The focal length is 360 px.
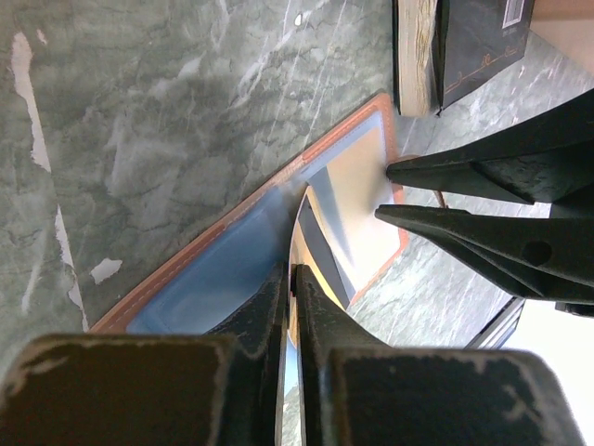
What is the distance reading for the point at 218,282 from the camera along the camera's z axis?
0.139m

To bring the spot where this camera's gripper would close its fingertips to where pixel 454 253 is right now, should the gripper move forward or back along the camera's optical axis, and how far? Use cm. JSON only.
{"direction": "forward", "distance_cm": 2.4}

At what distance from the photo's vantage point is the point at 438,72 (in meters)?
0.161

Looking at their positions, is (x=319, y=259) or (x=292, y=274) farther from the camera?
(x=319, y=259)

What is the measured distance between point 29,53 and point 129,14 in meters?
0.026

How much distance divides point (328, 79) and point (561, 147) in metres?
0.087

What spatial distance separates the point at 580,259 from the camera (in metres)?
0.104

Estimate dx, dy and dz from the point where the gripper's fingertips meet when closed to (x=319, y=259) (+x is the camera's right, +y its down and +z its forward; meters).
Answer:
(0.010, -0.002, 0.026)

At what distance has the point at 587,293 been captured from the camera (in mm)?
126

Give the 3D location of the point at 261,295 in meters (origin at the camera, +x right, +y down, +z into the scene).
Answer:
(-0.010, 0.021, 0.108)

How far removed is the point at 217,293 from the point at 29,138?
78 millimetres

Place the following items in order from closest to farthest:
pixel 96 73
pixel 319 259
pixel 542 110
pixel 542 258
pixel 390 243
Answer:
pixel 96 73 < pixel 542 258 < pixel 319 259 < pixel 390 243 < pixel 542 110

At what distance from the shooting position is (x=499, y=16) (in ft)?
0.652

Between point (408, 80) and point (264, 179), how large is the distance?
0.277 feet

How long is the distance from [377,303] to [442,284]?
10.6 cm

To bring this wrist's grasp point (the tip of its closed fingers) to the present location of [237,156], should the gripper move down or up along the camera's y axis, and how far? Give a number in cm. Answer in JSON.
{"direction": "up", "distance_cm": 4.3}

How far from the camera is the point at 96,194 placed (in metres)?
0.102

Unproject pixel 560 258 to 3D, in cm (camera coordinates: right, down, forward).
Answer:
(8.0, 1.0, 10.9)

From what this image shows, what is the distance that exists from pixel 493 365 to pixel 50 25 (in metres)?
0.107

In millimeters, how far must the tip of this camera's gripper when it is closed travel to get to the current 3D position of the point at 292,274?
4

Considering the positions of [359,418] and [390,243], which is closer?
[359,418]

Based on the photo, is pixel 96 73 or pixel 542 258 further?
pixel 542 258

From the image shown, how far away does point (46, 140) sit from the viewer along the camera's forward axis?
0.293 ft

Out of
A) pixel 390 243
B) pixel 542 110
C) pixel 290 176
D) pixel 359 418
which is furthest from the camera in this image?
pixel 542 110

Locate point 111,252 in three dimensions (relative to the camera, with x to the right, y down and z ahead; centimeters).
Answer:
(-5.6, 0.8, 11.0)

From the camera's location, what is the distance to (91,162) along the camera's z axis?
0.321ft

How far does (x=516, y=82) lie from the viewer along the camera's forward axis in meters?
0.283
